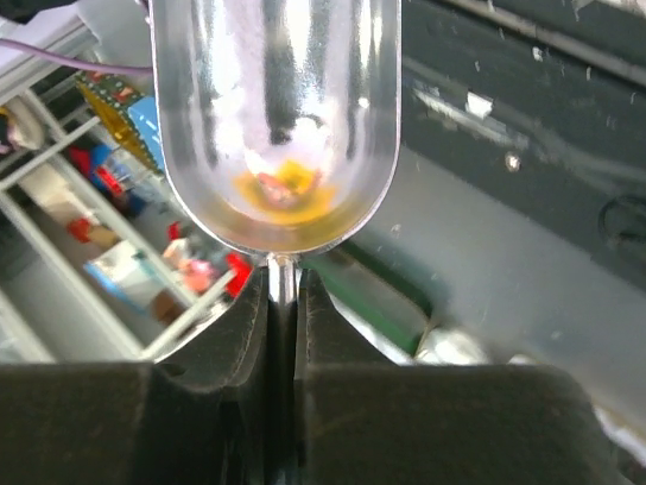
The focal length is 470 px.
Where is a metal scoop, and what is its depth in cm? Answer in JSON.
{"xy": [276, 18], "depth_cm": 12.8}
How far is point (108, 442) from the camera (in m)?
0.03
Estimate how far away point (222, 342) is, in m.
0.08
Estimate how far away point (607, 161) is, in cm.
25.0
